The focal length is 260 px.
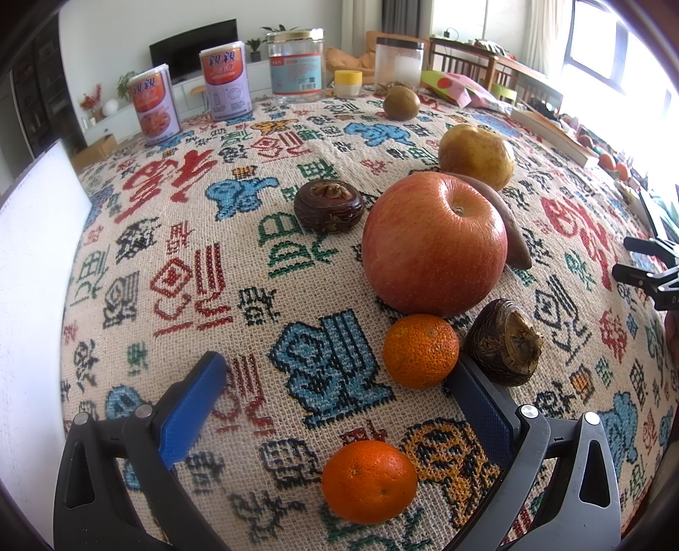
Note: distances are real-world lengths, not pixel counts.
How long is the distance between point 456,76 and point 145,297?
1.916 feet

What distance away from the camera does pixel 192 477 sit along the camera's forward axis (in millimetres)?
75

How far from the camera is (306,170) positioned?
0.659 ft

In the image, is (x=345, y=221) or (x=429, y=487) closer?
(x=429, y=487)

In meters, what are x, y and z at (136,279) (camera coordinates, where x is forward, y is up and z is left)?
(0.136, 0.001, 0.131)

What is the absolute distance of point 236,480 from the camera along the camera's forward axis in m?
0.077

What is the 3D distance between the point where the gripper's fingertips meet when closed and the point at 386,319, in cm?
3.0

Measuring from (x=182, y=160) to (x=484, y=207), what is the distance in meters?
0.288

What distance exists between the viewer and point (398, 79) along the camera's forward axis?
0.341 meters

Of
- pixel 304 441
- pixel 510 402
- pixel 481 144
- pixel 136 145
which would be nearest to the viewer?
pixel 510 402

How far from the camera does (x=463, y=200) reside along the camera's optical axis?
0.322ft

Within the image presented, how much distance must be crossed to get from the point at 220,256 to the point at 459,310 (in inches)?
5.21

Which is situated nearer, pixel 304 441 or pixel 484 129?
pixel 304 441

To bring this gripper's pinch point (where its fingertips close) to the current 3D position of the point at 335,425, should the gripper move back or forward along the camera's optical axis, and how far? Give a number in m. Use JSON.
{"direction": "back", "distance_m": 0.037}

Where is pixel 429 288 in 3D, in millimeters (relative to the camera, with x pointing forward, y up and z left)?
(94, -3, -35)

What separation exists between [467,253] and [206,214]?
6.66 inches

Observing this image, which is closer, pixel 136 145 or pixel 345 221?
pixel 345 221

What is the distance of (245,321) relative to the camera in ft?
0.398

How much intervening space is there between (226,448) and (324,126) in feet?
1.001

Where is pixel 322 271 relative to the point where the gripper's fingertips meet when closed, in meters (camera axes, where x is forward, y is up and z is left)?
(0.009, 0.039, 0.007)

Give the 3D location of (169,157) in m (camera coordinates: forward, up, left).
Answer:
(0.241, 0.147, 0.199)

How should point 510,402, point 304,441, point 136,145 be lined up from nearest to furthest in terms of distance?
point 510,402 < point 304,441 < point 136,145

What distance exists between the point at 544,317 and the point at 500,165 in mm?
114

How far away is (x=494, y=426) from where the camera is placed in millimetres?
62

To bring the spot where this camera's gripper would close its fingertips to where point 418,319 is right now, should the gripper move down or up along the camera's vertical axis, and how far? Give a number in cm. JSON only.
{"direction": "up", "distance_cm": 1.9}

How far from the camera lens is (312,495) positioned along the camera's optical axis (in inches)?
2.97

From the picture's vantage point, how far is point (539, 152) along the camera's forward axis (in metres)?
0.279
